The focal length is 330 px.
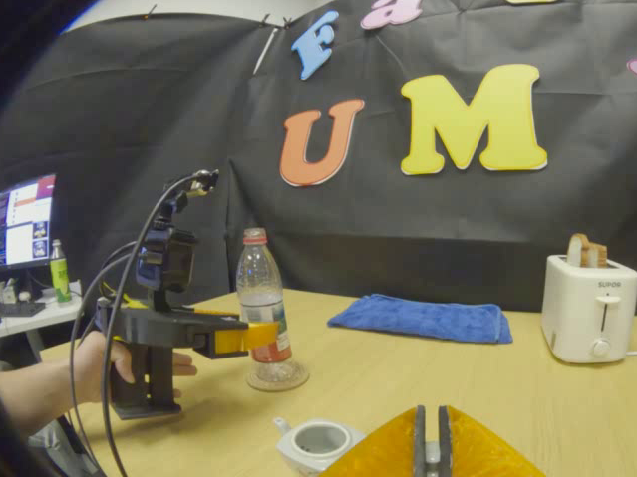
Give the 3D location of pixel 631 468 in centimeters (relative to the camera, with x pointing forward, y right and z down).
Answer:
(11.0, 25.1, 22.3)

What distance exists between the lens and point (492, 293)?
2.191ft

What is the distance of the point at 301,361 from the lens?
494 millimetres

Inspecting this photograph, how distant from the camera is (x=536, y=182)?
1.883ft

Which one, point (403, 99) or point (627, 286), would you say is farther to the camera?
point (403, 99)

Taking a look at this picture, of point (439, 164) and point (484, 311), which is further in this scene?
point (439, 164)

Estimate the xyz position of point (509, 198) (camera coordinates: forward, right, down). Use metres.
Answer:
(0.621, 0.402, -0.114)

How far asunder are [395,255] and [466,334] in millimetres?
355

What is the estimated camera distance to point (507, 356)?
41.9 cm

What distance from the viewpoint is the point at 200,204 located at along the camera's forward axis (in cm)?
136.9

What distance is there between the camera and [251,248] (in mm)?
406

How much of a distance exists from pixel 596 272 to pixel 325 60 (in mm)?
1224

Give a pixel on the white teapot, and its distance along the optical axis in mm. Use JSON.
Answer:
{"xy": [316, 442], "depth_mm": 211}

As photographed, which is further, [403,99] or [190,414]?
[403,99]

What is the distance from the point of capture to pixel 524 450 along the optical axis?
19.8 centimetres

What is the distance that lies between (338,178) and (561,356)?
809 mm

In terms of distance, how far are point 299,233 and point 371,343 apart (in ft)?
1.99

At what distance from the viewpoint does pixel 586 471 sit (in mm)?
136
